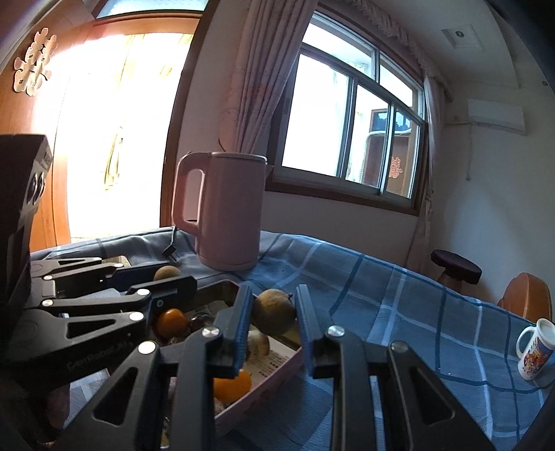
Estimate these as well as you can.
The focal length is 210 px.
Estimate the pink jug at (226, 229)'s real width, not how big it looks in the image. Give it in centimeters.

I'd say 17.8 cm.

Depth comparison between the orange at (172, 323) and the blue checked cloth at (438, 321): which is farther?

The blue checked cloth, by depth.

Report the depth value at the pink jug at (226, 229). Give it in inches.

It's roughly 15.4 in from the lens.

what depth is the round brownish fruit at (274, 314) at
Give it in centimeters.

Roughly 10.6 cm.

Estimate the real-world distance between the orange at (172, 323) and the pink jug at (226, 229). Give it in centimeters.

About 22.4 cm, straight-line.

